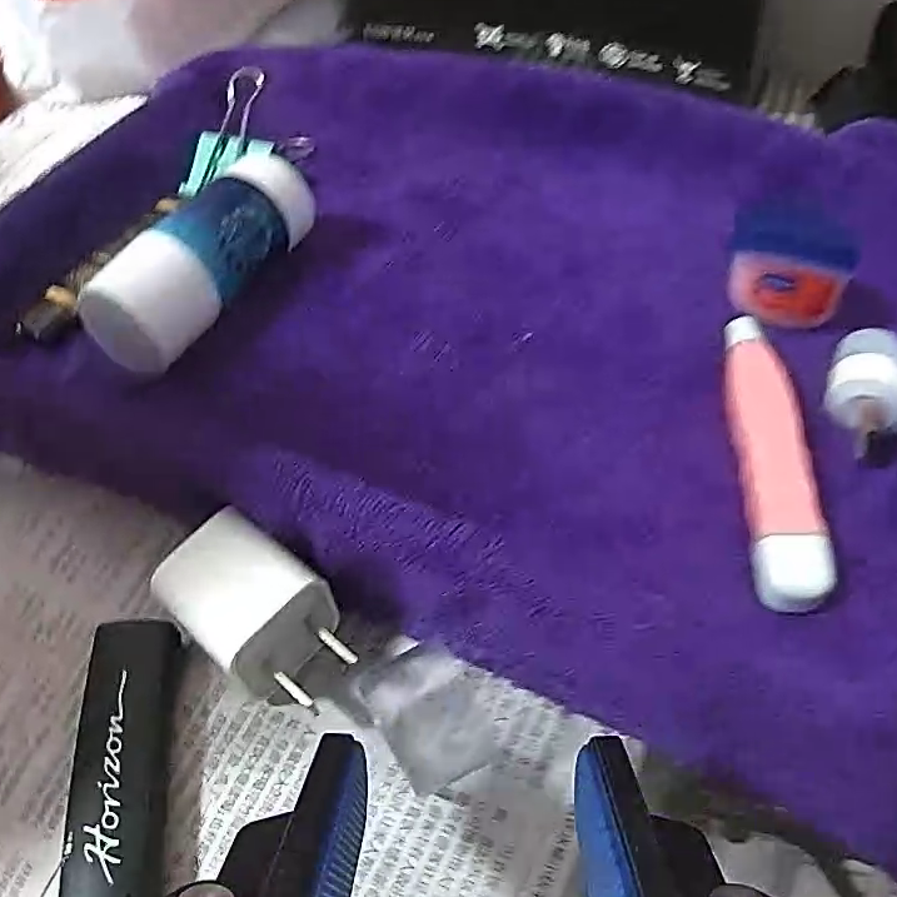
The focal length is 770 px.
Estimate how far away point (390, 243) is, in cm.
23.9
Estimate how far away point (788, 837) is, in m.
0.140
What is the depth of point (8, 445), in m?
0.200
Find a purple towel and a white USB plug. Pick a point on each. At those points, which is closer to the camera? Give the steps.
Purple towel: at (471, 402), depth ≈ 19.9 cm
White USB plug: at (235, 588), depth ≈ 14.8 cm
Depths: 14.8 < 19.9
Answer: white USB plug
